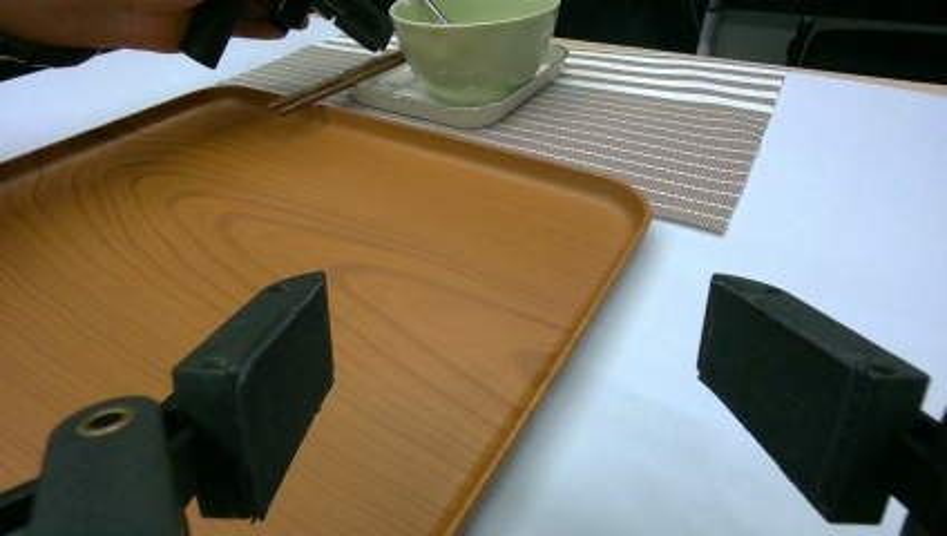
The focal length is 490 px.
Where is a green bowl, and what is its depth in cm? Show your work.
Position in the image: (474, 56)
Endpoints: (405, 53), (543, 53)
Size in the image = 543 - 405 = 138 px
Real size ≈ 9.6 cm
Distance = focal length * real size / size in the image = 490 * 9.6 / 138 = 34.1 cm
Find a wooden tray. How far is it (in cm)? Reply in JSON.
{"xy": [211, 197], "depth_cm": 28.5}
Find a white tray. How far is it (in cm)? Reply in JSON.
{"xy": [396, 94], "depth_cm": 35.6}
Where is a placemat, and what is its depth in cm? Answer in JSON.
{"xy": [648, 117], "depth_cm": 33.8}
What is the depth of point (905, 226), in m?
0.24
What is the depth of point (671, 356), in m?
0.19
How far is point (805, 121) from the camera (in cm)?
32.4
